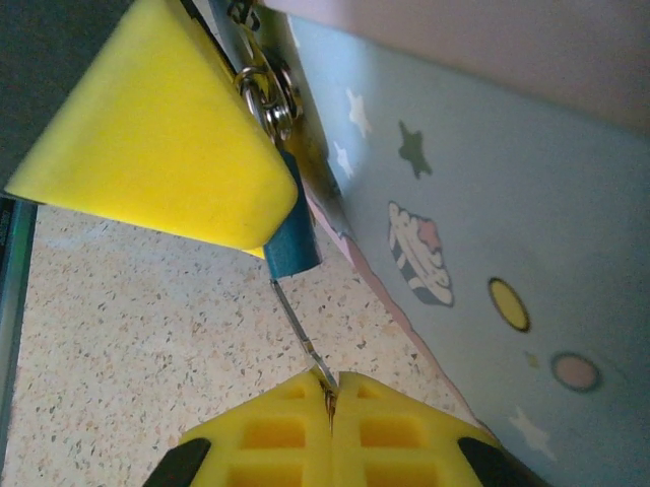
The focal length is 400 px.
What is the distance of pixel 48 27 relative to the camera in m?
0.051

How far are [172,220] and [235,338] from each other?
0.397ft

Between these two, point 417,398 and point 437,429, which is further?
point 417,398

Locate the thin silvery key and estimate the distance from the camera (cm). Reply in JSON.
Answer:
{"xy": [302, 325], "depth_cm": 16.3}

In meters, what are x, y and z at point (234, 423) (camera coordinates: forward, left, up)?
(0.069, 0.016, -0.031)

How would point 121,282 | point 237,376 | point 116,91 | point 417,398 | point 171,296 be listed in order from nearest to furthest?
point 116,91 → point 417,398 → point 237,376 → point 171,296 → point 121,282

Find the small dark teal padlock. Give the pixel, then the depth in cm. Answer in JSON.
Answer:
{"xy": [293, 245], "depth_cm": 7.5}

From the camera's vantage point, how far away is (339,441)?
63 millimetres

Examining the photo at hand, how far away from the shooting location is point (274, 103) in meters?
0.080

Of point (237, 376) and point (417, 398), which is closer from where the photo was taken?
point (417, 398)

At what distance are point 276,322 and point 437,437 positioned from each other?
0.370 ft

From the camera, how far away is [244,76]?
80mm

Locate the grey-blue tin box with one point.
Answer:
(488, 203)

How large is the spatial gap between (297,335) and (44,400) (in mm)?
159

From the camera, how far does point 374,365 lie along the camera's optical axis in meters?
0.141

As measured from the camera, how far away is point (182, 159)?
61 mm

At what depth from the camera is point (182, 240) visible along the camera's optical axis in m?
0.226

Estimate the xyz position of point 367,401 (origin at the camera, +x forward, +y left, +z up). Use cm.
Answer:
(7.6, -0.8, -3.0)

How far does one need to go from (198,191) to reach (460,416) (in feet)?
0.343

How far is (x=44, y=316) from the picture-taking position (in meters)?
0.254
